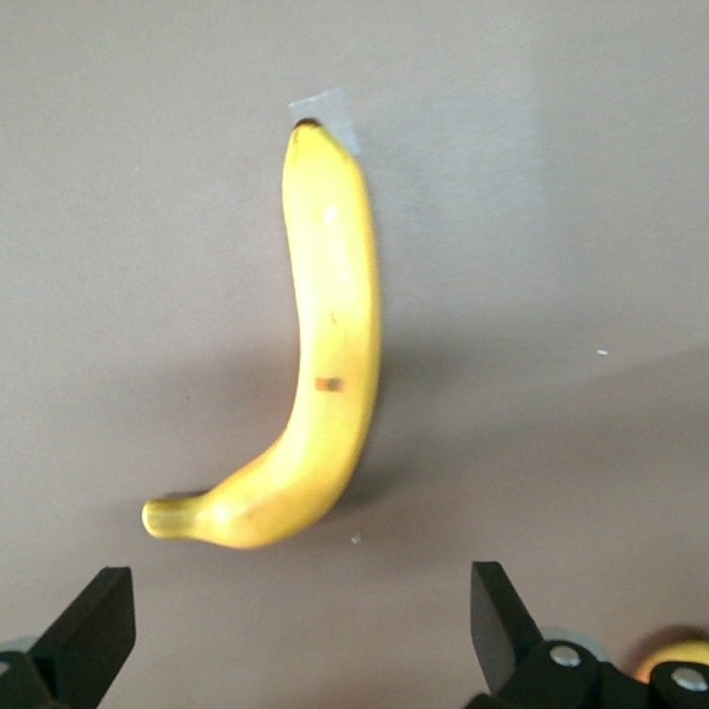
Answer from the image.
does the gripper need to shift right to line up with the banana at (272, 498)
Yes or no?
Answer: no
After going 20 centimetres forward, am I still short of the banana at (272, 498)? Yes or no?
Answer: no
